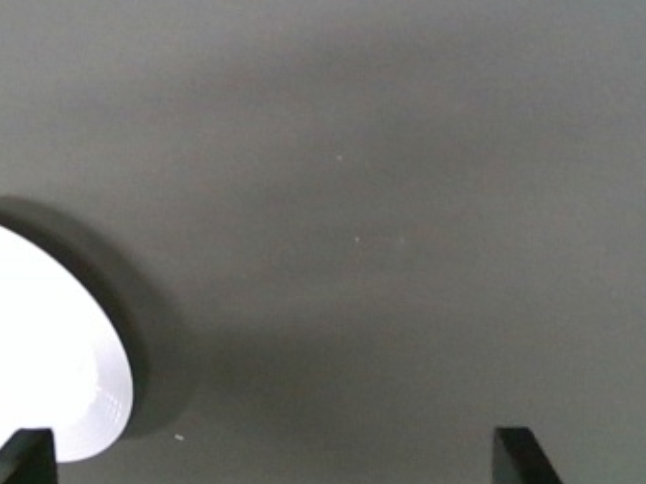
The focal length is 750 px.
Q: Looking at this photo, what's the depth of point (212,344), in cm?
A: Approximately 51.5 centimeters.
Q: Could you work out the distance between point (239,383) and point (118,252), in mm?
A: Estimated: 124 millimeters.
